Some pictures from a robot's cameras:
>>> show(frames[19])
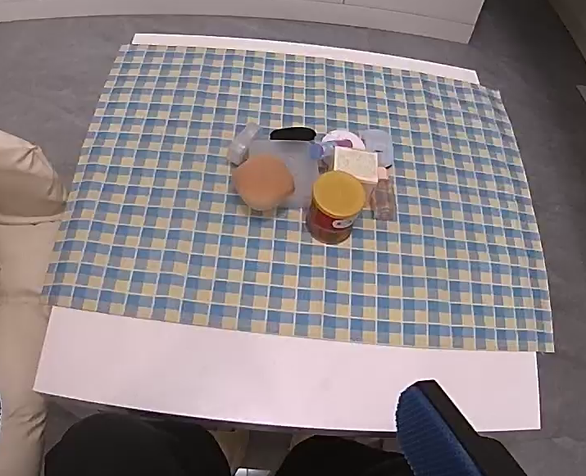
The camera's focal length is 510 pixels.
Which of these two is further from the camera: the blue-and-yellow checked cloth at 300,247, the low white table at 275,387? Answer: blue-and-yellow checked cloth
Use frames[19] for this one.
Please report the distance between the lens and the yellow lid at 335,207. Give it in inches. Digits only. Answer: 20.3
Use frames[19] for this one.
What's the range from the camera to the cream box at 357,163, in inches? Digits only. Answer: 22.0
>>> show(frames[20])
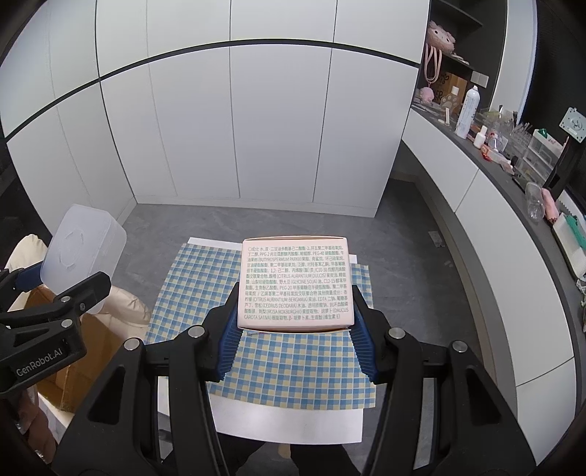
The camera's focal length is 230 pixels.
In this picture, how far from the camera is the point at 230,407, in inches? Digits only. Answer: 14.6
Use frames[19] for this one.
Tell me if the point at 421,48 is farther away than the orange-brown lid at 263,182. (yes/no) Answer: yes
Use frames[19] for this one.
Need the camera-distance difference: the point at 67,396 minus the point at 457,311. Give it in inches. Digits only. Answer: -4.1
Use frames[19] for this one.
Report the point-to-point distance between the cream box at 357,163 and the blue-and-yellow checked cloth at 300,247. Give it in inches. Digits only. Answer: 4.5
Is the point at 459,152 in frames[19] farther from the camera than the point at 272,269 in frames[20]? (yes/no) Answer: yes
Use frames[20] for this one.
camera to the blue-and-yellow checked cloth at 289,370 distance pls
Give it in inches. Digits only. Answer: 17.5
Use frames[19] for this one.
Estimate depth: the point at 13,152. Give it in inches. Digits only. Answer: 20.1
